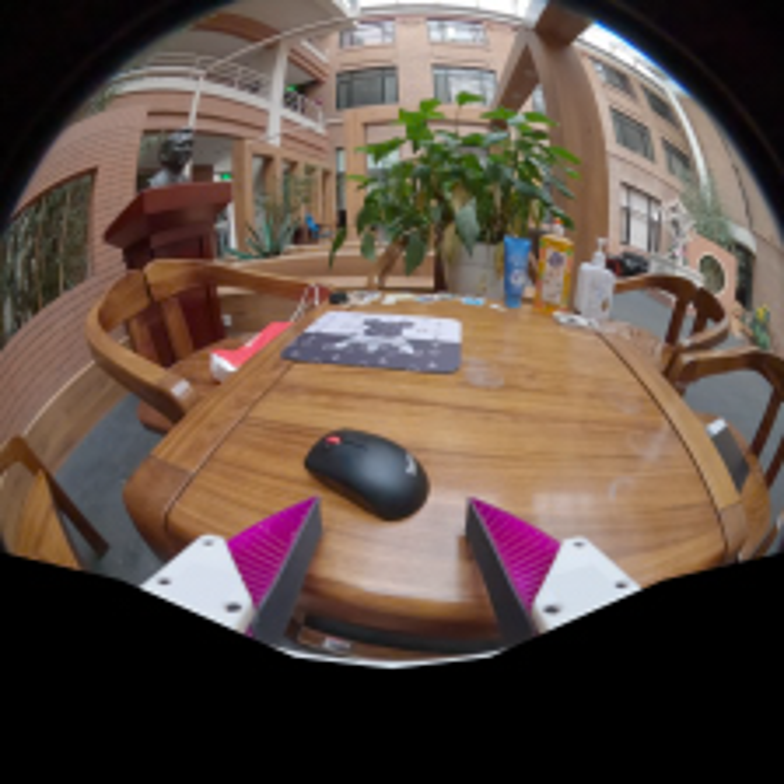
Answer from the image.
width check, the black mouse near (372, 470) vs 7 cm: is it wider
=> nope
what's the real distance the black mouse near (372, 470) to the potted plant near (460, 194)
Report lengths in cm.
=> 101.6 cm
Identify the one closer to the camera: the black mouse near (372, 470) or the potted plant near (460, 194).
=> the black mouse
